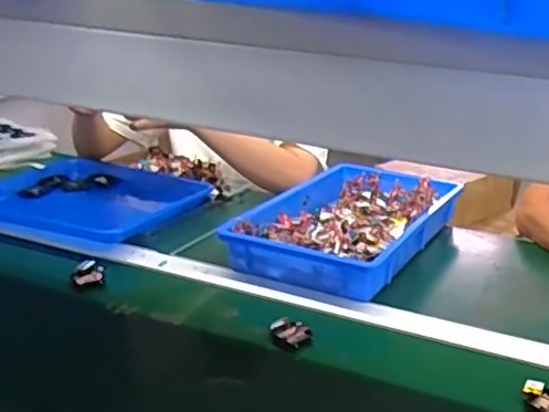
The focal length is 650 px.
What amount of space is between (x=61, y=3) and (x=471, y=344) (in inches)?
21.58

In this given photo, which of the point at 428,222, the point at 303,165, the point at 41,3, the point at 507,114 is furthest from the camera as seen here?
the point at 303,165

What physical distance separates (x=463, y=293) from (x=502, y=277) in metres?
0.065

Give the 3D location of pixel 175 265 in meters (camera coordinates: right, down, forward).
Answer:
(-0.129, 0.082, 0.953)

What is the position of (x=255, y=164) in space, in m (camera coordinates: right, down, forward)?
(-0.024, -0.069, 1.086)

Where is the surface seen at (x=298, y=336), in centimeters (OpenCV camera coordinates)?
(3.1, 15.0, 75.8)

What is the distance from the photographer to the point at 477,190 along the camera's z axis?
2375 millimetres

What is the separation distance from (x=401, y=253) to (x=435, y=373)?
0.711 feet

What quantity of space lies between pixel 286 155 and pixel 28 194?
42.6cm

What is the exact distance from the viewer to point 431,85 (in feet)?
0.771

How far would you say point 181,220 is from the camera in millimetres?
1076

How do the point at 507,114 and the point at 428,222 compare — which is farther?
the point at 428,222

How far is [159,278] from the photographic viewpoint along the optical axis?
102.5 centimetres

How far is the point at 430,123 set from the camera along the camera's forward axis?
243 mm

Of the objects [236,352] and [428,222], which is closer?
[428,222]

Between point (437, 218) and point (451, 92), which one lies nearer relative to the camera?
point (451, 92)

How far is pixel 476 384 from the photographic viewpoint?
660mm

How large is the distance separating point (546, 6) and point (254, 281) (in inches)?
28.62

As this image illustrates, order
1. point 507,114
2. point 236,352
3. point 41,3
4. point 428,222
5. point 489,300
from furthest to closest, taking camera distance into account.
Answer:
point 236,352 → point 428,222 → point 489,300 → point 41,3 → point 507,114

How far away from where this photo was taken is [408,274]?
0.955 meters

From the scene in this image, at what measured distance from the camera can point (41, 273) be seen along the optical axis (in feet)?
5.247

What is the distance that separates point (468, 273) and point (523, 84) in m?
0.739

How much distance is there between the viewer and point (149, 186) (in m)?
1.204
